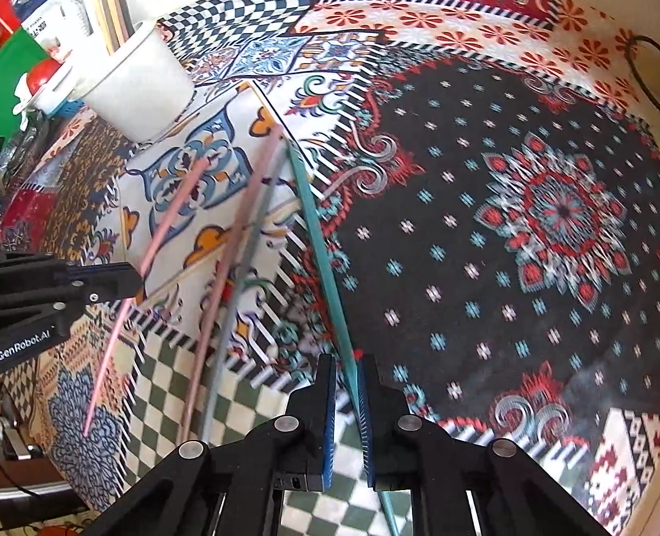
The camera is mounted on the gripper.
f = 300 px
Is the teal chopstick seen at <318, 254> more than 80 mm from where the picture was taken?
Yep
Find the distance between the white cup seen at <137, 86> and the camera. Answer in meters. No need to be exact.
About 0.18 m
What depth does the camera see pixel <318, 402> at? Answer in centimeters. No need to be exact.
About 9 cm
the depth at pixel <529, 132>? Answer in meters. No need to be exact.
About 0.15 m
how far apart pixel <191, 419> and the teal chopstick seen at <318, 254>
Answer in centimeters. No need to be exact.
About 12 cm
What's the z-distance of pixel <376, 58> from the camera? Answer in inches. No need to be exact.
About 8 in
